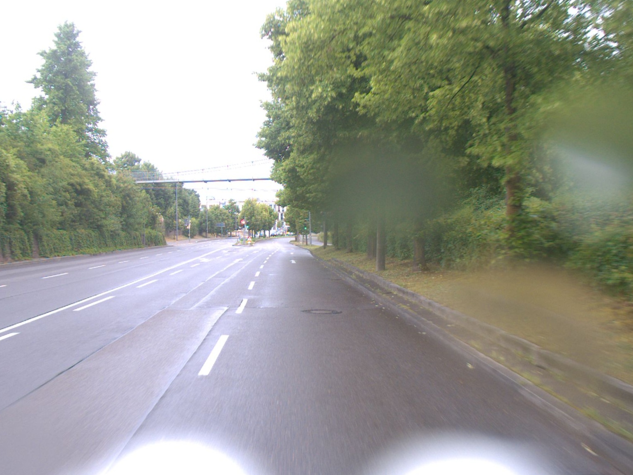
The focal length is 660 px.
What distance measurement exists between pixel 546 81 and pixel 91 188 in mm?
36307

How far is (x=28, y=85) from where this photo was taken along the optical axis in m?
63.2

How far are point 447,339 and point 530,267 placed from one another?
255 centimetres

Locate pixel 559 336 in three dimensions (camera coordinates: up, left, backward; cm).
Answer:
(-110, -284, -779)

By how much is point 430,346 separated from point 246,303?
21.5 feet

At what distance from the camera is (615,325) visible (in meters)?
7.87

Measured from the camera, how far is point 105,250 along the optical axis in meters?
45.4

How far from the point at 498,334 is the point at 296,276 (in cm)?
1635

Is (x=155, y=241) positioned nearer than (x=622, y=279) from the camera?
No

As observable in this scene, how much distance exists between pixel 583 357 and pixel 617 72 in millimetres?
7324

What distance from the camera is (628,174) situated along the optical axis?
70.5 feet

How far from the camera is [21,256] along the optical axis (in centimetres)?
3046

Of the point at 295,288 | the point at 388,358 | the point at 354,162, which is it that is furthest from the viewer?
the point at 354,162

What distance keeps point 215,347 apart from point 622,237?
581cm

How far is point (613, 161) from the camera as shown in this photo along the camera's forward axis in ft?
81.9

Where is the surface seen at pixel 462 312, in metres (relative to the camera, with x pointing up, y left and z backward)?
(-1.15, -2.35, -10.71)

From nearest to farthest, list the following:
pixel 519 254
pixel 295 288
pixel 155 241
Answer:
pixel 519 254, pixel 295 288, pixel 155 241

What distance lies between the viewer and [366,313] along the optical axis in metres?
13.4

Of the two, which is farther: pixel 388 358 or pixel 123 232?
pixel 123 232

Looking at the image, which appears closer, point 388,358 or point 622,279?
point 388,358

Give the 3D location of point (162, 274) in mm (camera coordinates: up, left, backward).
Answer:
(-1333, 5700, -24618)

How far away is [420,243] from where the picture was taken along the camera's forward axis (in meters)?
19.5

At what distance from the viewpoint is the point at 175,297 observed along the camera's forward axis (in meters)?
16.2
